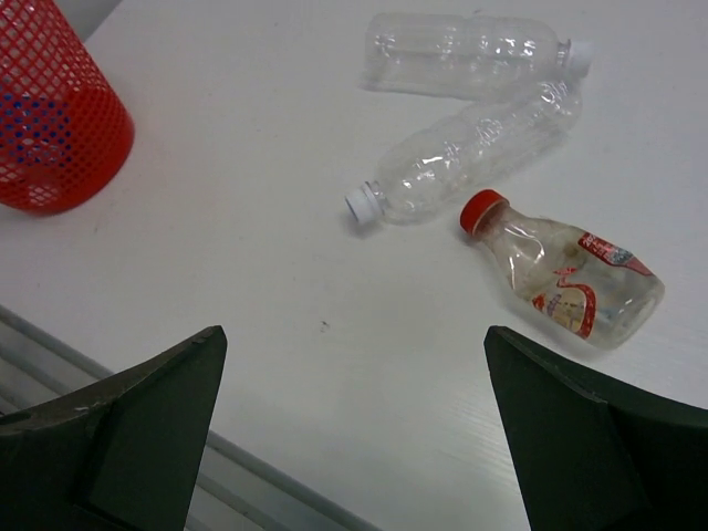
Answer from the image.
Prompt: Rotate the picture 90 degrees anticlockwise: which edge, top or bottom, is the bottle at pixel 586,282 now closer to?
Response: top

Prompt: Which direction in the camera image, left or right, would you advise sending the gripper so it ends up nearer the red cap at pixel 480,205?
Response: right

